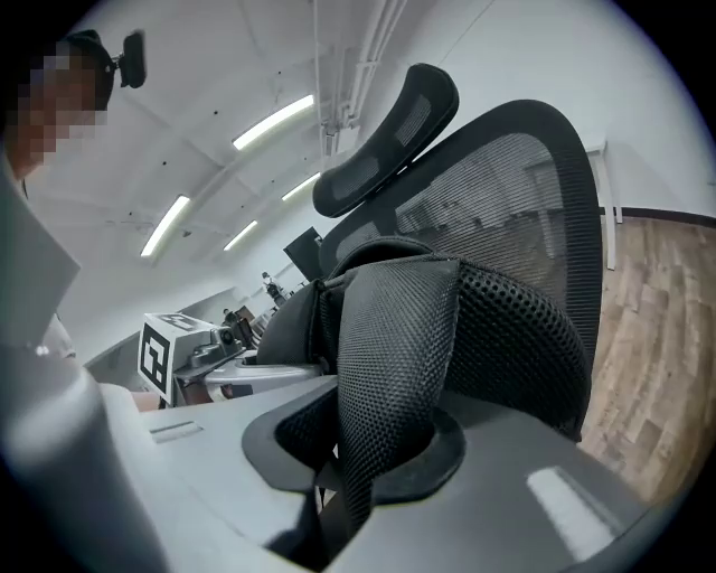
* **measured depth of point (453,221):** 21.9 centimeters
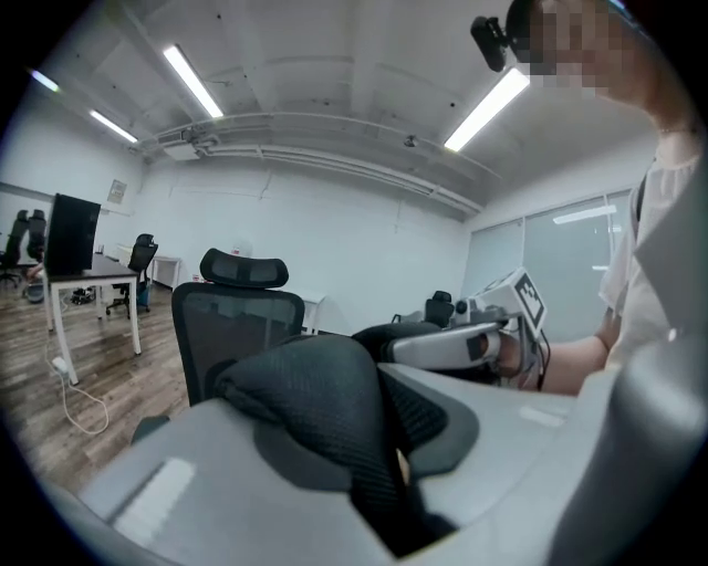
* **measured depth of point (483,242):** 237.9 centimeters
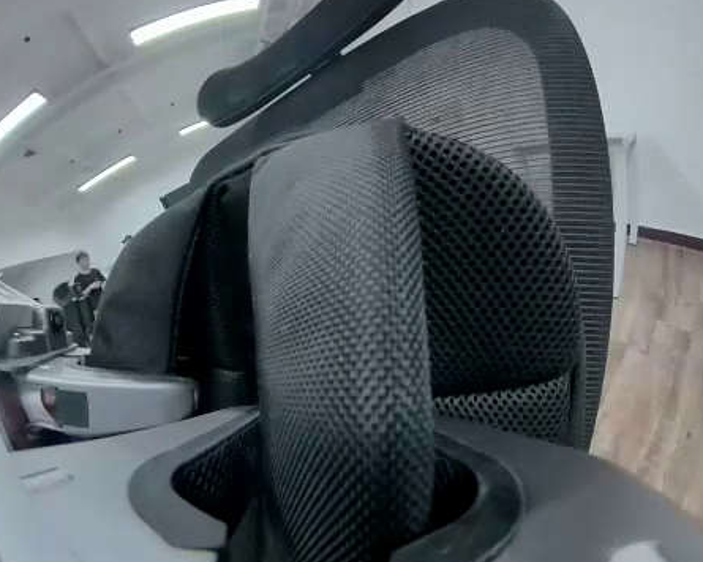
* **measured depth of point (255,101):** 26.6 centimeters
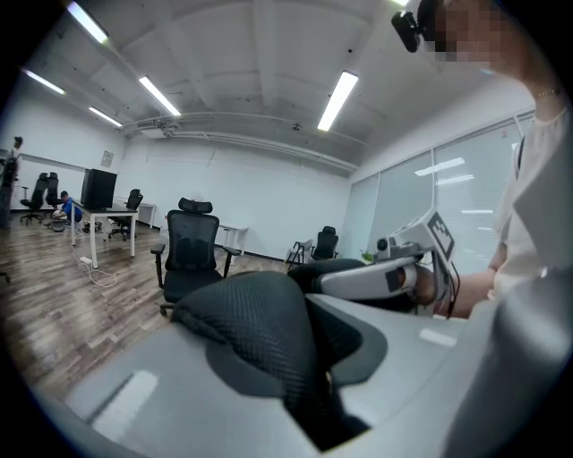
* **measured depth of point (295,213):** 350.2 centimeters
